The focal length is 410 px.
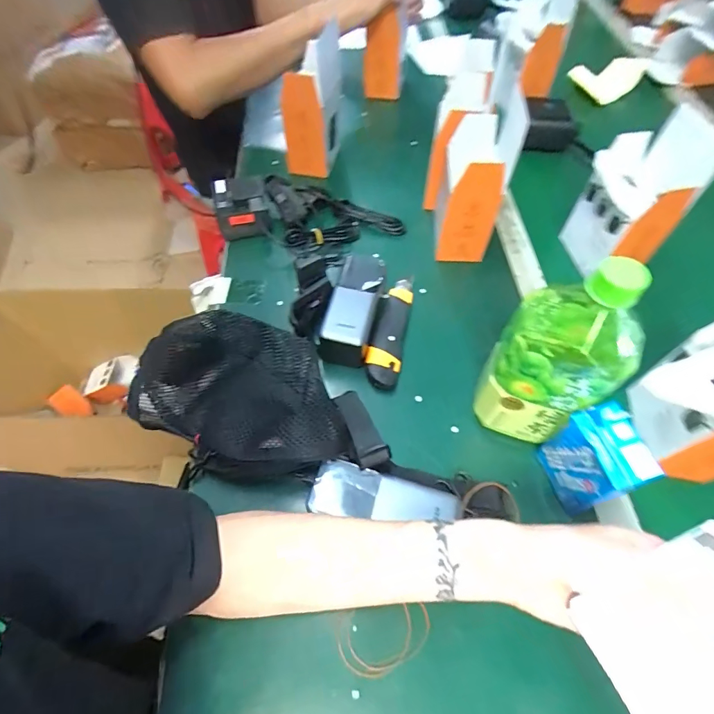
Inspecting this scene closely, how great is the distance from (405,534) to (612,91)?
83.6cm

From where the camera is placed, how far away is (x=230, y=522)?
1.068 feet

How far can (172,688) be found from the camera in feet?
1.038

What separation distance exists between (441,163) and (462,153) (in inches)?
1.25

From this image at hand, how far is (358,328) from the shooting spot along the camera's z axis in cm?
45.3

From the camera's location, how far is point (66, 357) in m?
1.064

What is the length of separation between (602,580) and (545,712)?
14.4 cm

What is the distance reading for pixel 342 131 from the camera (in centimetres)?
74.5

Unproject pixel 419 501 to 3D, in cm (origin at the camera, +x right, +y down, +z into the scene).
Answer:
(5.5, 12.8, 36.2)

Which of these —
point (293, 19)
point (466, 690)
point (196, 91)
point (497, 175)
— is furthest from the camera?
point (196, 91)

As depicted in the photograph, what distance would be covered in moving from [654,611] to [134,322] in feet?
3.545

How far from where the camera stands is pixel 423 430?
470 millimetres

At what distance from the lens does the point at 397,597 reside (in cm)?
29.8

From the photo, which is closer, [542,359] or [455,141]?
[542,359]

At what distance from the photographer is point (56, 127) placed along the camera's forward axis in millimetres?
1416

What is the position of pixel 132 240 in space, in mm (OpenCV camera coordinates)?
(-825, -430, 1508)

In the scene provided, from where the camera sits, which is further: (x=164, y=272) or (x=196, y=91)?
(x=164, y=272)

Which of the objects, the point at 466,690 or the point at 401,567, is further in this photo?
the point at 466,690

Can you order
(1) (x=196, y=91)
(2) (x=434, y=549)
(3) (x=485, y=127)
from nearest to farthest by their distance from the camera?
(2) (x=434, y=549) → (3) (x=485, y=127) → (1) (x=196, y=91)

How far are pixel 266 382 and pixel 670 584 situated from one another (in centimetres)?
35.7

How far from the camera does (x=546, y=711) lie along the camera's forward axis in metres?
0.321

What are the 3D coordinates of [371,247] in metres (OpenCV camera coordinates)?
(0.020, -0.156, 0.582)

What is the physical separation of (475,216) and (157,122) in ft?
4.081
